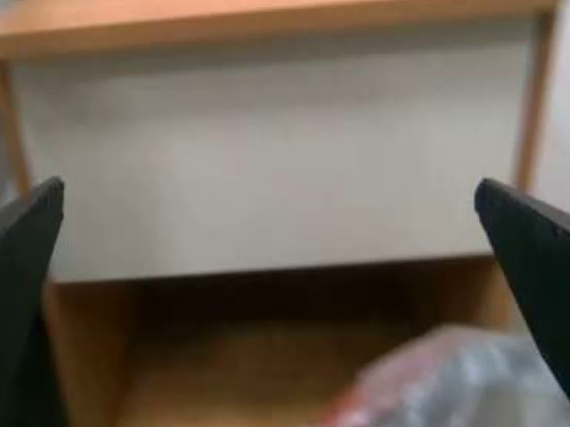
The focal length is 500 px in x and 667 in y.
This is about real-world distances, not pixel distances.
The Euclidean distance from the spot at (x=288, y=161) to the spot at (x=179, y=355) measures 0.363 meters.
From where the picture was taken, the spot at (x=303, y=285) is about 0.739 meters away.
Of the two, the spot at (x=324, y=371) and the spot at (x=288, y=161), the farther is the spot at (x=324, y=371).
